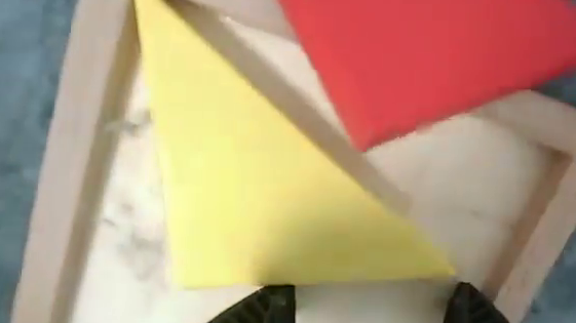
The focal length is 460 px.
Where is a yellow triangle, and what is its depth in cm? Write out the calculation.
Position in the image: (246, 187)
Edges: (171, 263), (295, 128)
Size in the image = √((295 − 171)² + (263 − 128)²) = 183 px
True size ≈ 4.8 cm
Depth = focal length × true size / size in the image = 460 × 4.8 / 183 = 12.1 cm
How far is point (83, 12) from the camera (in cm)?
10.2
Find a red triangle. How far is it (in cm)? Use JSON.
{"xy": [430, 43], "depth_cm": 10.0}
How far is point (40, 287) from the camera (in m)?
0.12
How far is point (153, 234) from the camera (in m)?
0.12
